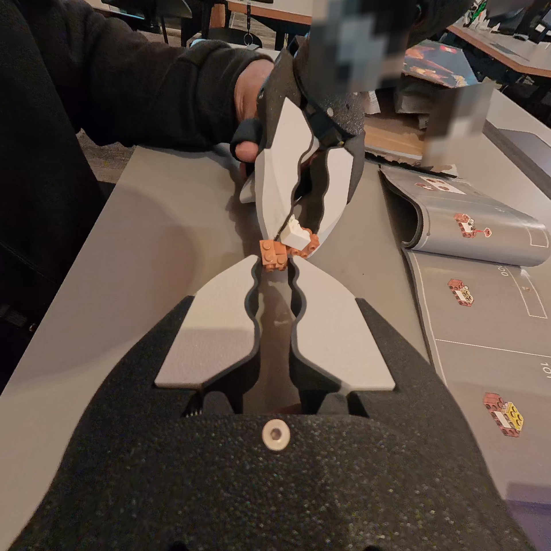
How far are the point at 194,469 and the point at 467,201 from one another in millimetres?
320

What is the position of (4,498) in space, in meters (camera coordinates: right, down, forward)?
(-0.132, 0.109, 0.112)

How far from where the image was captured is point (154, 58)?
232mm

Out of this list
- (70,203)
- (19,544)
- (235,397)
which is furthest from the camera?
(70,203)

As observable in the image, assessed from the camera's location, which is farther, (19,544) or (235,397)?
(235,397)

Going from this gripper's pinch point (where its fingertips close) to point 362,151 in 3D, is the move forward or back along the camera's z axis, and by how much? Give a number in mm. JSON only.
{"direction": "forward", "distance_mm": 45}

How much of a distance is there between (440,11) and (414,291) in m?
0.183

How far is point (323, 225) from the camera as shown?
15.8cm

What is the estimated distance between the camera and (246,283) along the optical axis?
10.1 cm

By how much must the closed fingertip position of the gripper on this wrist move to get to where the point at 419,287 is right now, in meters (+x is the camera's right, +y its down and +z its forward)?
(0.128, 0.021, 0.062)

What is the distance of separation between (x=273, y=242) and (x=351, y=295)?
0.200 ft

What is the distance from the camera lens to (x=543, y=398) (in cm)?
17.1

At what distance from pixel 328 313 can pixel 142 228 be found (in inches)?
7.83

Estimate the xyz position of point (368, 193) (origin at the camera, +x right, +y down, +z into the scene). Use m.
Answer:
(0.115, -0.101, 0.286)

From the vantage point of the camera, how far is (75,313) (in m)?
0.164

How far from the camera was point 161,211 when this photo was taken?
0.227 meters

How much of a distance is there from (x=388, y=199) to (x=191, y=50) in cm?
26.4

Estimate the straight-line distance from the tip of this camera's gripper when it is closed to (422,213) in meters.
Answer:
0.160

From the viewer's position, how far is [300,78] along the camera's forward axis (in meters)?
0.150

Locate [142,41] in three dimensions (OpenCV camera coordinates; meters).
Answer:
(-0.138, -0.242, 0.240)

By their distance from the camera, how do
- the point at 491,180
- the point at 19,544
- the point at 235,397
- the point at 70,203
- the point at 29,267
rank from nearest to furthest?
1. the point at 19,544
2. the point at 235,397
3. the point at 29,267
4. the point at 70,203
5. the point at 491,180

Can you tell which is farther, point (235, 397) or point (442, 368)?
point (442, 368)

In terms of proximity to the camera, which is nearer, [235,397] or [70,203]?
[235,397]

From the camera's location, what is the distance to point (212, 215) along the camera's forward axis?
233 millimetres

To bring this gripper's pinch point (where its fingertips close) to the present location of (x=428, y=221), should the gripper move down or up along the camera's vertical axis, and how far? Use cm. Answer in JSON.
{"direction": "up", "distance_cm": 4.0}

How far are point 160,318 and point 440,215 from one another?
257 millimetres

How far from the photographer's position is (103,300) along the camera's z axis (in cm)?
17.2
